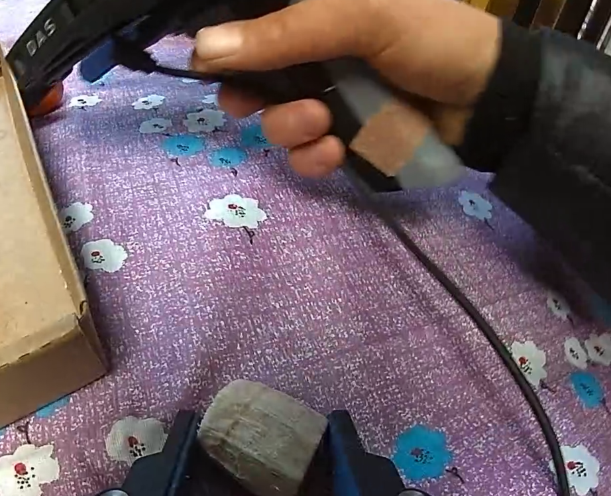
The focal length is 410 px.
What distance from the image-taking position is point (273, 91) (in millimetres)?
155

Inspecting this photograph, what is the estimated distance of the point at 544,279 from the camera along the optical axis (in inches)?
7.82

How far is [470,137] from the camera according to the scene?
0.142 m

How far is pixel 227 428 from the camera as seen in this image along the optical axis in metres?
0.097

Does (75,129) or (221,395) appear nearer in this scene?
(221,395)

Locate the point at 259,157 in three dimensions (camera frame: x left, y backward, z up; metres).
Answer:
(0.023, -0.211, 0.048)

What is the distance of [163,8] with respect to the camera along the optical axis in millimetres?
122

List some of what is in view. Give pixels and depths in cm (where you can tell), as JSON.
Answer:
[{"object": "beige cylindrical chunk", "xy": [259, 453], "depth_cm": 9.4}, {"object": "black cable", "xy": [484, 332]}, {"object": "cardboard tray", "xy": [43, 200]}]

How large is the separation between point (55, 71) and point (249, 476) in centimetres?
17.6

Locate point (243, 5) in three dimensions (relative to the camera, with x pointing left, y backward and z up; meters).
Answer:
(0.020, -0.132, 0.090)

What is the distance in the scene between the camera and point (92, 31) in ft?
0.404

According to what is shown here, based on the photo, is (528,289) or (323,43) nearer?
(323,43)

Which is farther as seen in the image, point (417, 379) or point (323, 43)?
point (417, 379)

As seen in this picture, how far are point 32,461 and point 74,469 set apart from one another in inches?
0.61

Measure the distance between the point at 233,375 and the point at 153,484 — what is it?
0.190 feet

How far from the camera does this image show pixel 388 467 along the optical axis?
0.282 ft

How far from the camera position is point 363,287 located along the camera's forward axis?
0.547 ft

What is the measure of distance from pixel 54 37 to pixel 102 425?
0.459 ft
